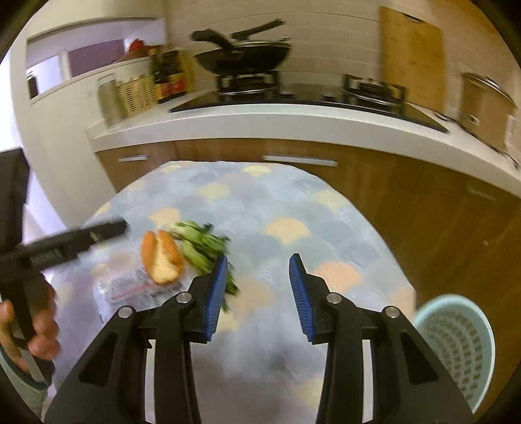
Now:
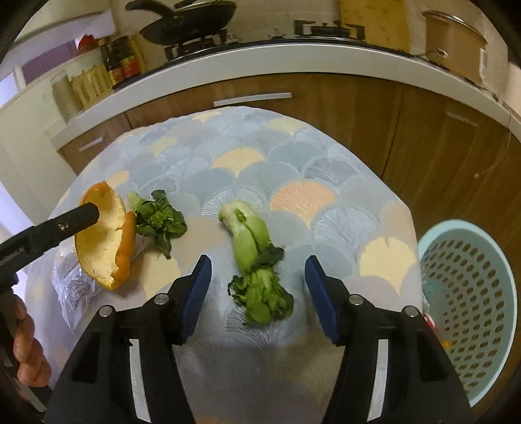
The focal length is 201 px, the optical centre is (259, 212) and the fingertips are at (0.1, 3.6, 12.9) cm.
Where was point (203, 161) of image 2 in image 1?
[255, 223]
